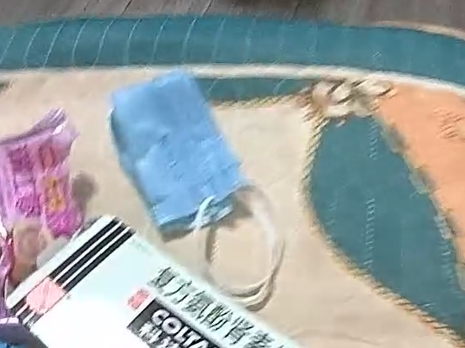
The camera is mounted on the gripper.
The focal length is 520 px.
Is it untrue that the blue face mask seen at 173,151 is not left of the pink wrapper seen at 29,189? Return JSON.
=> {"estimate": "no"}
An arrow drawn on the photo from the blue face mask seen at 173,151 to the pink wrapper seen at 29,189 points which way horizontally, left or right? Return JSON.
=> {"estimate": "left"}
Sorting the image centre and the patterned cushion seen at 392,214 by x ascending, which comes first, the centre or the object? Return JSON.
=> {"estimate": "the centre"}
Suppose a robot must pull the patterned cushion seen at 392,214, not push it, so it lines up with the image centre. Which side of the patterned cushion seen at 392,214 should the gripper hold, right or left? Return JSON.
=> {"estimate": "left"}
